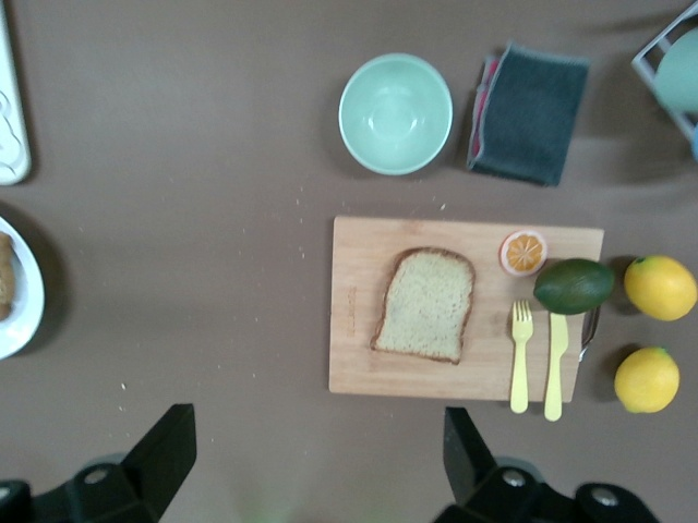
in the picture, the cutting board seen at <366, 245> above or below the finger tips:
above
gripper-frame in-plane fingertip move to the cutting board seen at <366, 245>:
3.3 centimetres to the right, 4.0 centimetres up
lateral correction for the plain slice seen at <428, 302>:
right
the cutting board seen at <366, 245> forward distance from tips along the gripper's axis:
36.4 centimetres
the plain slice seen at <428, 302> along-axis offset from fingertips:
35.5 centimetres
